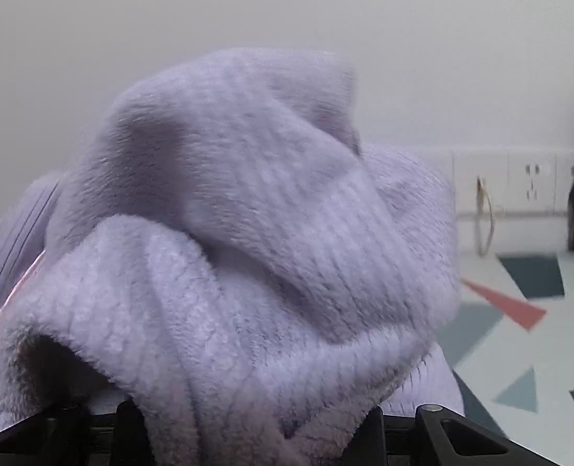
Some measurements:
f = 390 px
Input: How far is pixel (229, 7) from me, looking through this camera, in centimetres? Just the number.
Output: 44.7
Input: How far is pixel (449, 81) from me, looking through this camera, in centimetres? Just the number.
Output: 45.5
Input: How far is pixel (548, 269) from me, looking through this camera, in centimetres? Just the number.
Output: 47.0
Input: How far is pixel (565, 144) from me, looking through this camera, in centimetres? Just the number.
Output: 45.4
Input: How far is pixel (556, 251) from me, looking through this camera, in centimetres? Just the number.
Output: 50.7
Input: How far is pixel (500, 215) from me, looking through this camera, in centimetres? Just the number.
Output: 50.3
